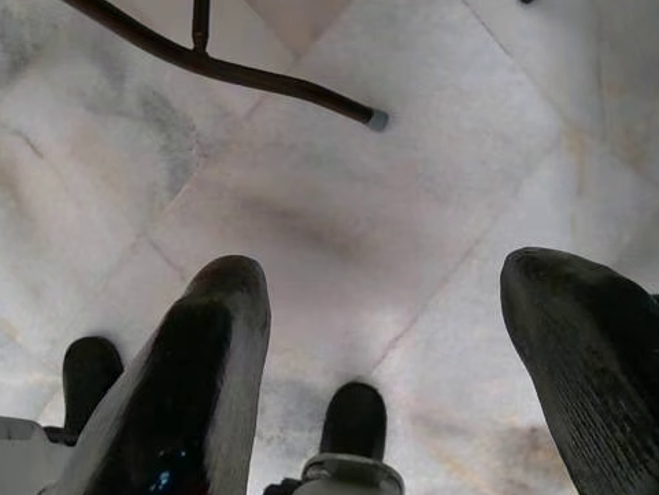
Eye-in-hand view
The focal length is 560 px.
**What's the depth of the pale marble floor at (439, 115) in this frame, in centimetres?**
69.3 cm

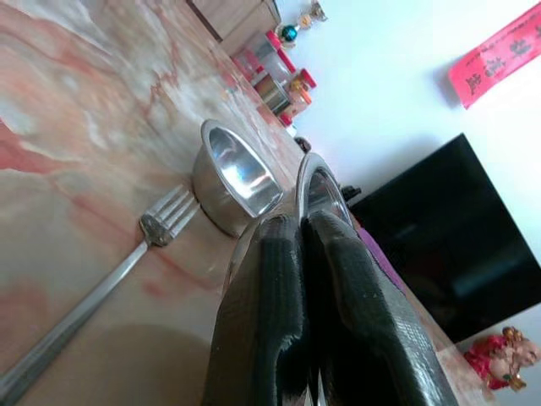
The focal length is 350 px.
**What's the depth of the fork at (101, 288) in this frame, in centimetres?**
14.6 cm

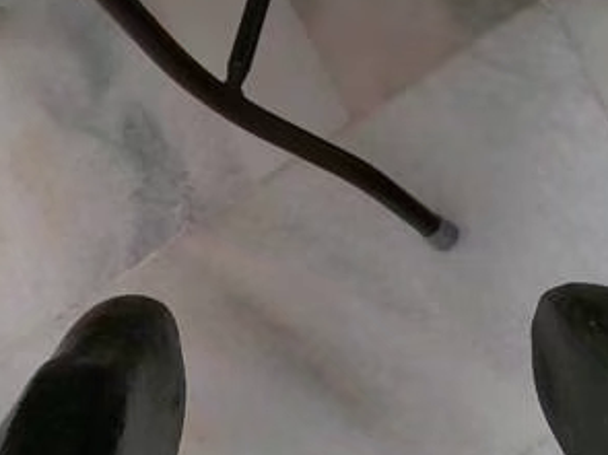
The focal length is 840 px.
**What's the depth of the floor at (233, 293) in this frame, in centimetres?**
71.8 cm

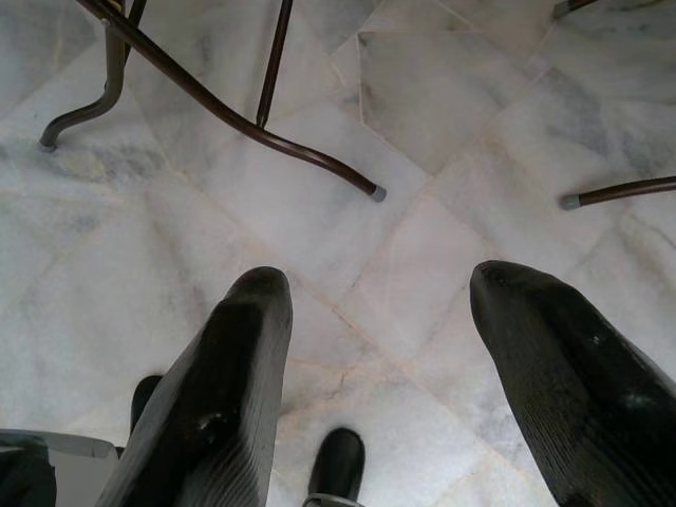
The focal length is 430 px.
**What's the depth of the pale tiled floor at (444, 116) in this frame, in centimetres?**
79.7 cm

